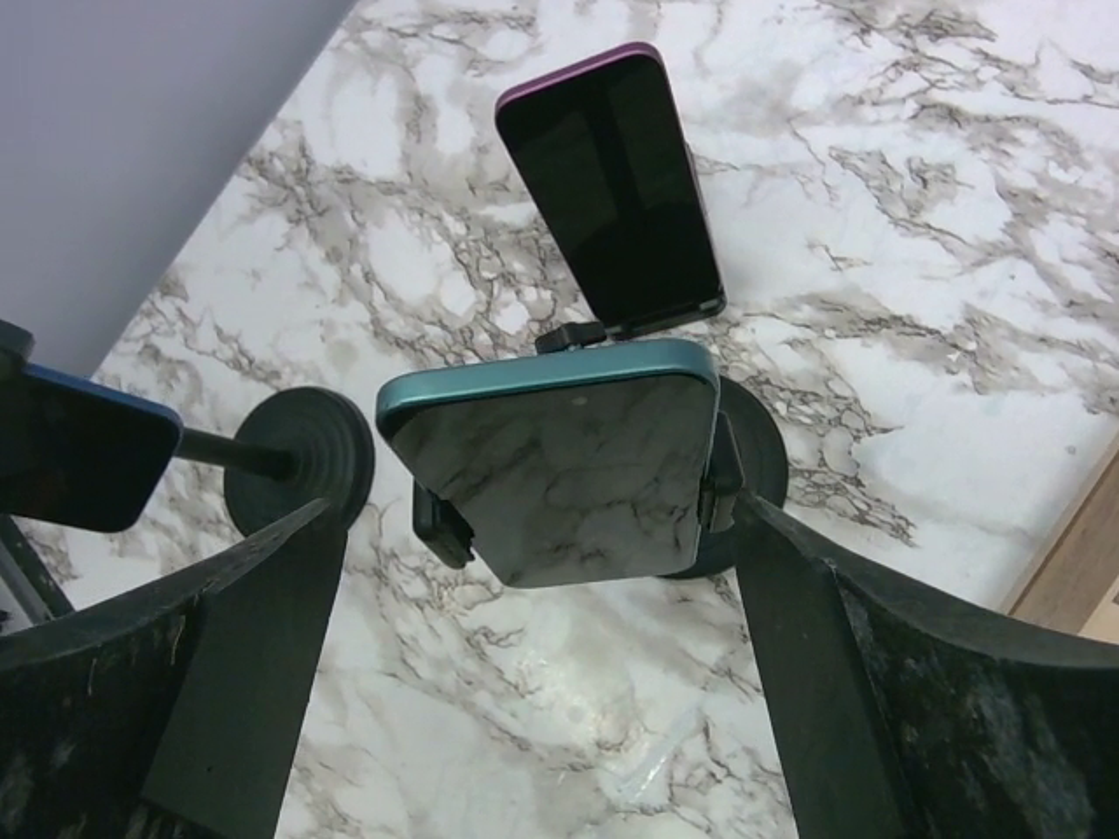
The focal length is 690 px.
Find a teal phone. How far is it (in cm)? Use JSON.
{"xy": [569, 455], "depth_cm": 16.2}
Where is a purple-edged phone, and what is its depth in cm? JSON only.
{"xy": [591, 135], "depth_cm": 28.5}
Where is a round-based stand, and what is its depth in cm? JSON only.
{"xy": [759, 441], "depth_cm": 35.0}
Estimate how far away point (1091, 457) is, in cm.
31.1
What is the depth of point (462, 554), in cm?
20.0
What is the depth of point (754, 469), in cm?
34.6
